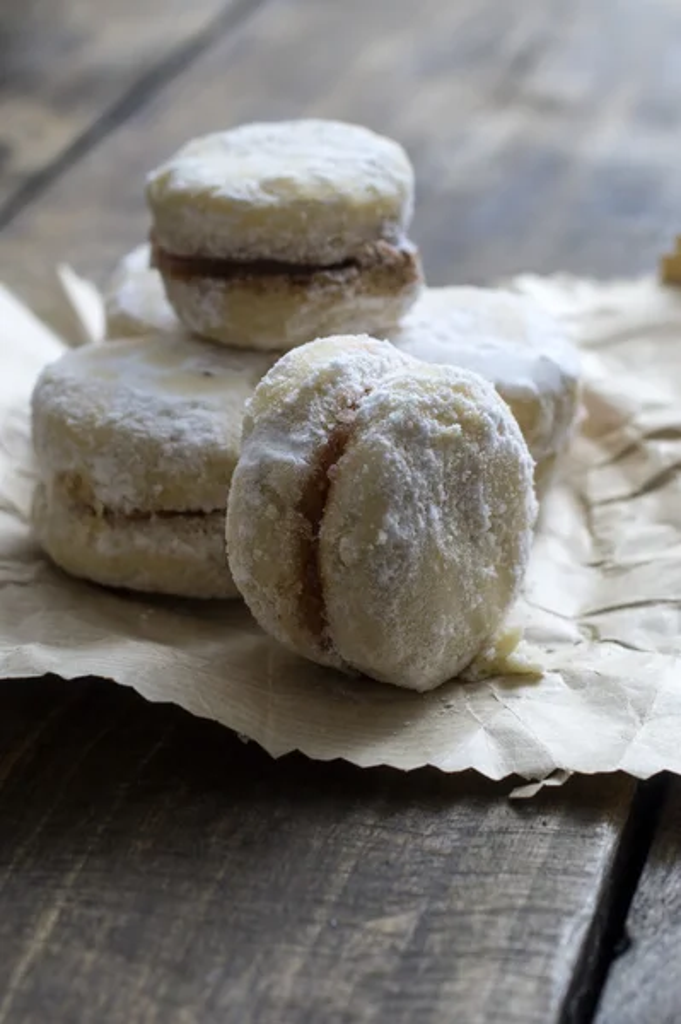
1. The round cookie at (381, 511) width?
5.0 cm
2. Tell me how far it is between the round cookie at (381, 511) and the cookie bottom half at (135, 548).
6.3 cm
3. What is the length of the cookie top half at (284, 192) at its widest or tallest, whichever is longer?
4.7 cm
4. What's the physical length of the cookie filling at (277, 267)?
4.8 cm
